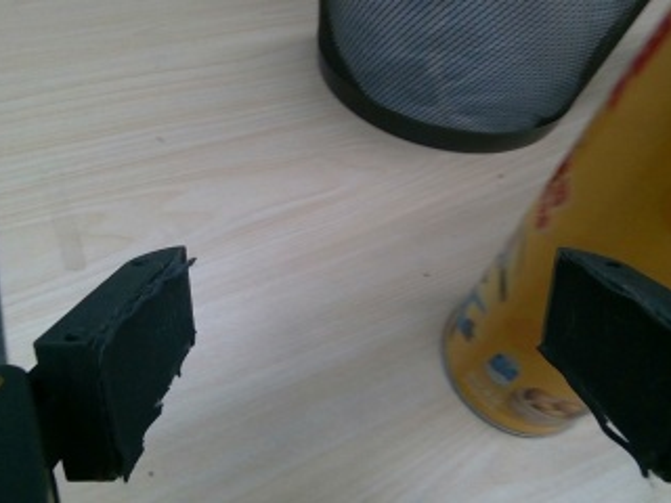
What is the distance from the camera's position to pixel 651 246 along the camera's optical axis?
10.9cm

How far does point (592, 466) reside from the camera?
0.19 metres

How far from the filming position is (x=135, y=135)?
269 millimetres

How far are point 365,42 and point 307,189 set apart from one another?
0.306ft

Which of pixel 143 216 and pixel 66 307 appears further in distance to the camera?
pixel 143 216

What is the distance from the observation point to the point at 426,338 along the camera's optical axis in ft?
0.71

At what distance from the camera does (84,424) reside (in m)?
0.07

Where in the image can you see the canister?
(642, 221)

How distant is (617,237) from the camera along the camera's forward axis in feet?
0.34

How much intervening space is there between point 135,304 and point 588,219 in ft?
0.33

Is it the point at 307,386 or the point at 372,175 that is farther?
the point at 372,175

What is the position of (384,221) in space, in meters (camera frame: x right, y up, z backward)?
(0.027, 0.017, -0.254)

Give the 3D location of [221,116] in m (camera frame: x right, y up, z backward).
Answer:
(-0.072, 0.086, -0.287)

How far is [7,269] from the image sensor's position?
0.21 metres

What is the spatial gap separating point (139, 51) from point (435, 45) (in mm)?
204

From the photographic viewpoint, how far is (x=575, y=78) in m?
0.28

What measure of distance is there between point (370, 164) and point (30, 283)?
189 mm

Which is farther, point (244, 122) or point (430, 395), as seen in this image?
point (244, 122)
